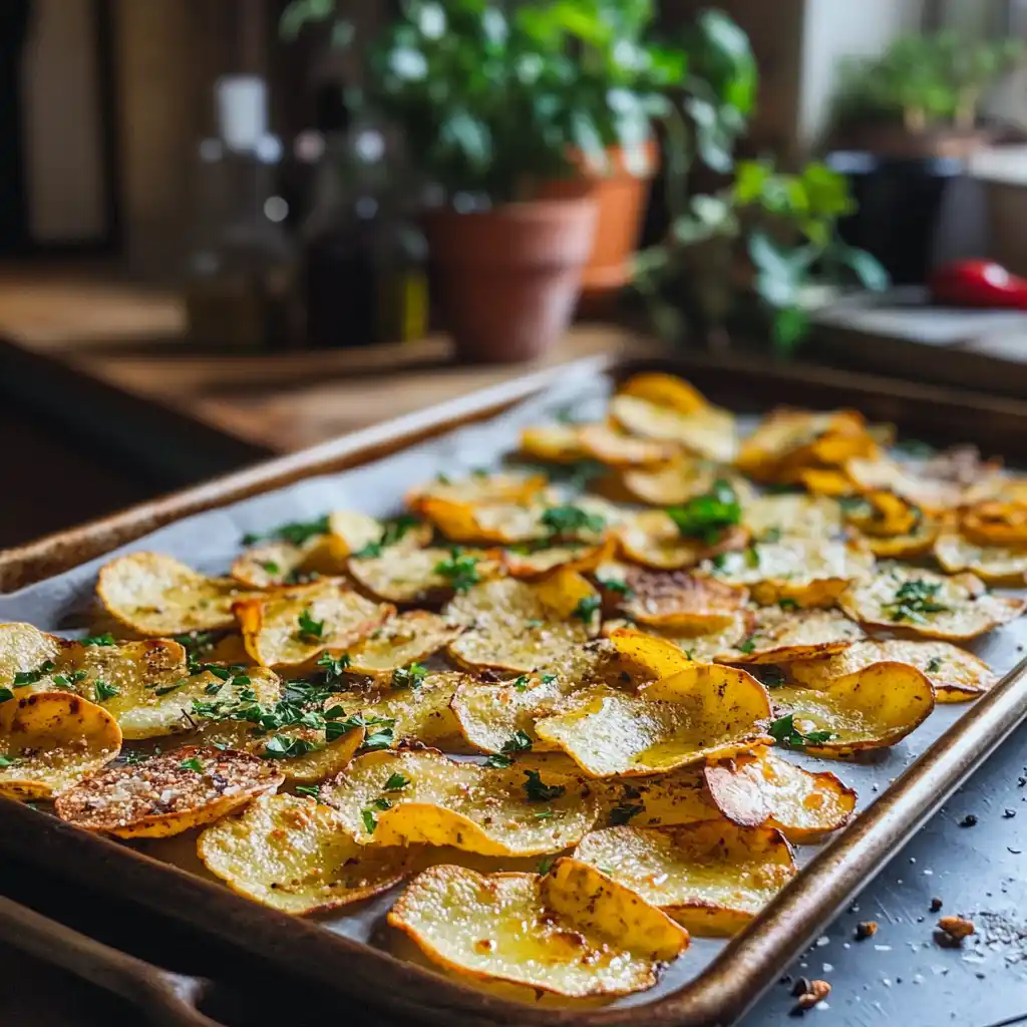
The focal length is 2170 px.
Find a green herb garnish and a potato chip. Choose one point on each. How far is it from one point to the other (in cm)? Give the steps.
Green herb garnish: at (708, 514), depth ≈ 66.2 cm
Potato chip: at (539, 930), depth ≈ 48.4 cm
Difference in the image plane ≈ 10.7 cm
Depth difference = 66.2 − 48.4 = 17.8 cm
Distance = √(difference in the image plane² + depth difference²) = √(10.7² + 17.8²) = 20.8 cm
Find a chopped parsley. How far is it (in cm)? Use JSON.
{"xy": [292, 532], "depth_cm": 65.4}
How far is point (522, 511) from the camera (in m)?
0.68
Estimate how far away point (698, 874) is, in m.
0.50
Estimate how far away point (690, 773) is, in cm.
52.8
